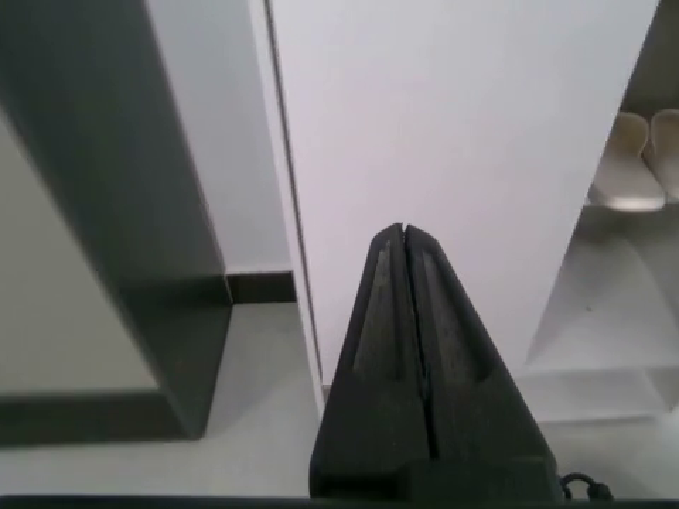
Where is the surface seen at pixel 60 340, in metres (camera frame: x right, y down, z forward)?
(-0.286, 0.088, 0.487)

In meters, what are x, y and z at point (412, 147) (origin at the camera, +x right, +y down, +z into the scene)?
(0.054, -0.079, 0.340)

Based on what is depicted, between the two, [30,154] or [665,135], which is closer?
[30,154]

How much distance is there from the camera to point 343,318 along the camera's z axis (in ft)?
1.542

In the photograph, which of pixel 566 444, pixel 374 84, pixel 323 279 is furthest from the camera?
pixel 566 444

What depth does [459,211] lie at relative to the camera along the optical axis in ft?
1.246

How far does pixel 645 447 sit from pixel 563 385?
13.1 cm

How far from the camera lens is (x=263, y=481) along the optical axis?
1.962 ft

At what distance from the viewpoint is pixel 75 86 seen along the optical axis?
0.396 m

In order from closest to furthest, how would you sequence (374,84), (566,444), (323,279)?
(374,84)
(323,279)
(566,444)

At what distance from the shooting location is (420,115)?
0.323m

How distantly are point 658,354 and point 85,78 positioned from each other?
68.5 centimetres

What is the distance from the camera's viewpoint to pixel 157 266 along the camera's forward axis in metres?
0.537

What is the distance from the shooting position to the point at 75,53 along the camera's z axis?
15.67 inches

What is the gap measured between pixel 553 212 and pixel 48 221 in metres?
0.417

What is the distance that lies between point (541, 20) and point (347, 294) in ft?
0.900

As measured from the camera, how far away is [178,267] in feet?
1.957

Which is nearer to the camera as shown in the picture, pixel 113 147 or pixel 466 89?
pixel 466 89

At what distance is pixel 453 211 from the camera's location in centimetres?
38.0

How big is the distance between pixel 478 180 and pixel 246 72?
35.1 cm

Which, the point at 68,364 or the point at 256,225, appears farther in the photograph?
the point at 256,225

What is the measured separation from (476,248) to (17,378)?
0.517 meters

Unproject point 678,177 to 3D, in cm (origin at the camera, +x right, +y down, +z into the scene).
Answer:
(33.7, -7.7, 43.7)
